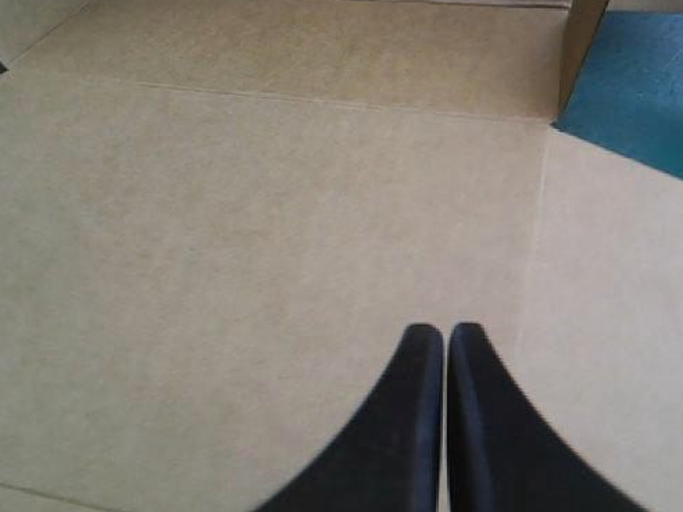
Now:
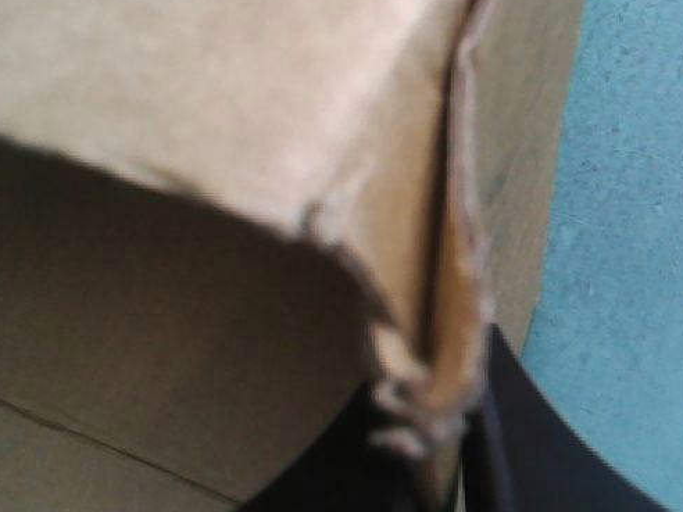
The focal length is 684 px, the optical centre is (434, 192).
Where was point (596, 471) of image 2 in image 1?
on the gripper
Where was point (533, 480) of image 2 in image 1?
on the gripper
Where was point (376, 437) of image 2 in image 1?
on the gripper
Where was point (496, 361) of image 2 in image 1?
on the gripper
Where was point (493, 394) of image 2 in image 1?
on the gripper
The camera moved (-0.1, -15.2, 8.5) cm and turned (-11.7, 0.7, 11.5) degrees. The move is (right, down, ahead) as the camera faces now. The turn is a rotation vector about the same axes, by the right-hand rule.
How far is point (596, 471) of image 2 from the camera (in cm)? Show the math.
Same point in image 1: it moves with the camera, so can't triangulate
Estimated depth ≈ 7.6 cm
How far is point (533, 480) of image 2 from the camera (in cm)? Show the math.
Same point in image 1: it moves with the camera, so can't triangulate
Estimated depth ≈ 7.3 cm
